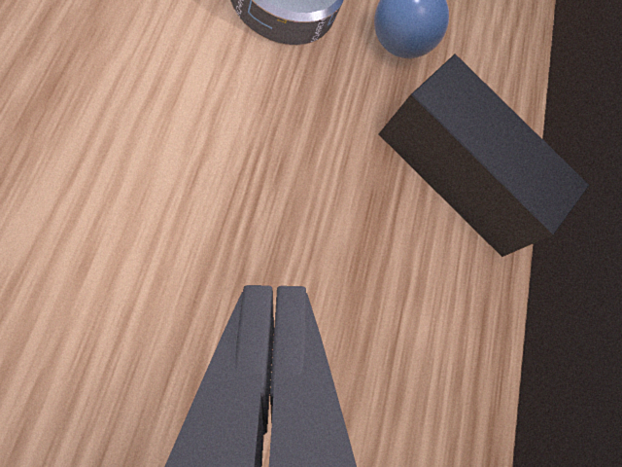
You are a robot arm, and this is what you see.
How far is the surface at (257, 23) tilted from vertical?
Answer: 0 degrees.
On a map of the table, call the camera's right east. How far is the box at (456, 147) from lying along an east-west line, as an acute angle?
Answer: 43 degrees.
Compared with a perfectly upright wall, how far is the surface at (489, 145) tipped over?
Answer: 90 degrees.
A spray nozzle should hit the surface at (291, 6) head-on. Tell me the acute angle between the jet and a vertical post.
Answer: 2 degrees.
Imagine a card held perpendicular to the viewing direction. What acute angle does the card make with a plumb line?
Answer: 66 degrees.
